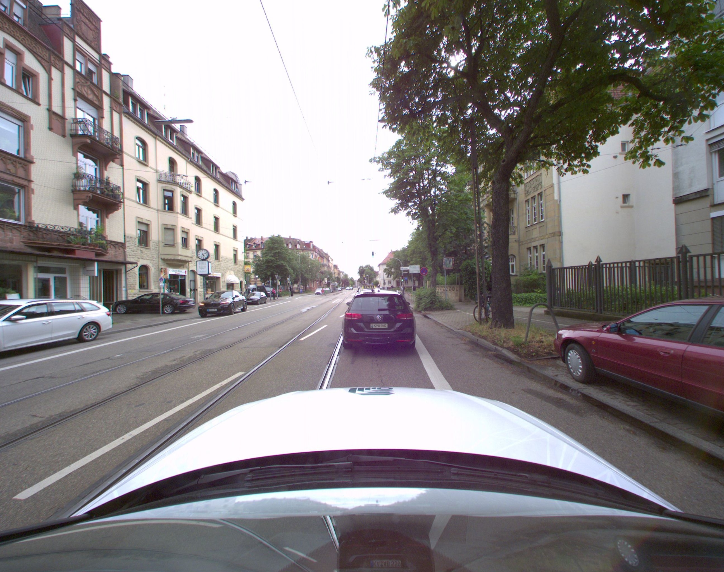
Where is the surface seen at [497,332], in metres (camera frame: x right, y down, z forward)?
(3.65, 1.33, 7.56)

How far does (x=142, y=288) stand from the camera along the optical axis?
2496 cm

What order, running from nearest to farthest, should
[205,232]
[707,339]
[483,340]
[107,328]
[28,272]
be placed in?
[707,339], [483,340], [107,328], [28,272], [205,232]

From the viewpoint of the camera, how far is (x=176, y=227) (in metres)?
24.7

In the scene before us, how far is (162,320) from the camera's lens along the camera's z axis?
1546 centimetres

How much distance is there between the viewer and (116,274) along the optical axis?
20076 mm

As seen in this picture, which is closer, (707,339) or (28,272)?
(707,339)

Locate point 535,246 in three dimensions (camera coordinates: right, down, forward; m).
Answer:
(13.77, -3.04, 22.17)

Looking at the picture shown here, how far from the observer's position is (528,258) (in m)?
23.0

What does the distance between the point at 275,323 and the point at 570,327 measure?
10782 mm

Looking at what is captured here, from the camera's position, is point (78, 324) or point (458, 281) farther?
point (458, 281)

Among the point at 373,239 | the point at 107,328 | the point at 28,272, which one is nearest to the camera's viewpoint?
the point at 107,328

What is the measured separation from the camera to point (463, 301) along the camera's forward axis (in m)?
22.4

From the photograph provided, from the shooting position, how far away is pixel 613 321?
385 centimetres

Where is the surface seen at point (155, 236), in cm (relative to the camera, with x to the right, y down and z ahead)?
(-1839, -409, 2354)

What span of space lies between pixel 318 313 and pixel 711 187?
60.6 feet

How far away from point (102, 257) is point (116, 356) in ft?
56.5

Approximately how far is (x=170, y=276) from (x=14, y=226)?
1378cm

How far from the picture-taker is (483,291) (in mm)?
9379

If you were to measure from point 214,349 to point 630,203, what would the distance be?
27540 millimetres

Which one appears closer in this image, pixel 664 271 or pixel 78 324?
pixel 664 271

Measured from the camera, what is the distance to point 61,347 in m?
8.44

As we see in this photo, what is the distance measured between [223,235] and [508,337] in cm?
3712
